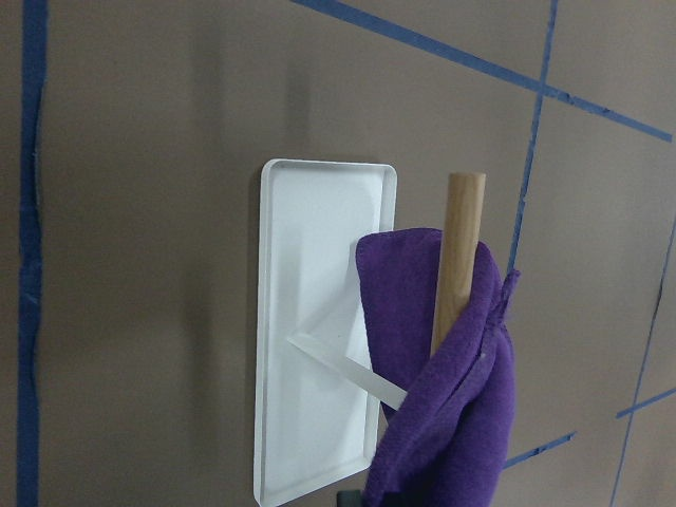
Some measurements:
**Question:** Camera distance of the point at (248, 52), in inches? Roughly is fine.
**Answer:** 11 in

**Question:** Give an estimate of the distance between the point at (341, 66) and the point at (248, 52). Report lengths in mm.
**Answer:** 67 mm

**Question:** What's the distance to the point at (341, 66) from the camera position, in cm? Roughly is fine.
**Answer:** 32 cm

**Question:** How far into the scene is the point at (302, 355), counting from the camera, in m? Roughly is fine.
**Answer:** 0.35 m

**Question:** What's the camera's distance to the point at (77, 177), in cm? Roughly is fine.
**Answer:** 24 cm

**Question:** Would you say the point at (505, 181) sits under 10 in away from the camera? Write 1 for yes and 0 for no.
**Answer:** 0

